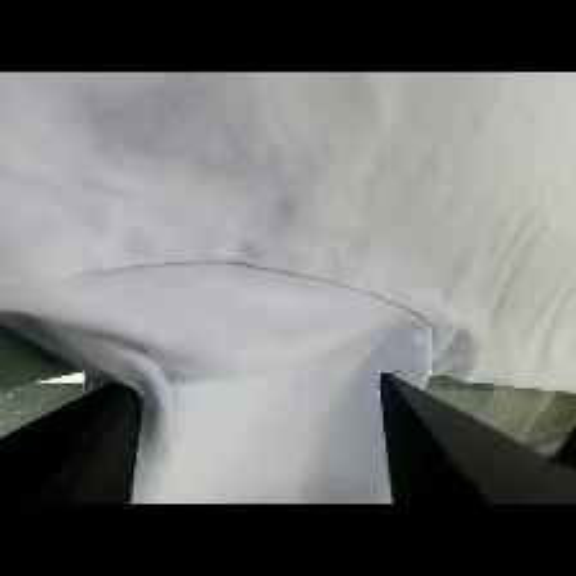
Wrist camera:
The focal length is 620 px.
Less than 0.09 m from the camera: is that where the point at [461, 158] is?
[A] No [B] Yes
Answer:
A
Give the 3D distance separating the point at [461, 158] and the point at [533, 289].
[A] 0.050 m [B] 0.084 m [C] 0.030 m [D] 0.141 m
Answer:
D
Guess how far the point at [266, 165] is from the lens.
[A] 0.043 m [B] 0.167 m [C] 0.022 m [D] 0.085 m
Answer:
B
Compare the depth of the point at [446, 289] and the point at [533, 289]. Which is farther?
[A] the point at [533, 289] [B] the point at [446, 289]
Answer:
A
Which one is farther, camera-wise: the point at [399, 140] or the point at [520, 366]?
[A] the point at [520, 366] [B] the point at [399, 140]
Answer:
A
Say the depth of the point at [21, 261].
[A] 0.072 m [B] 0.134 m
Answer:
B
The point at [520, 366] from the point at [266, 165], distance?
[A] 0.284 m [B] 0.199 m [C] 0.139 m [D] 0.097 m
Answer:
A
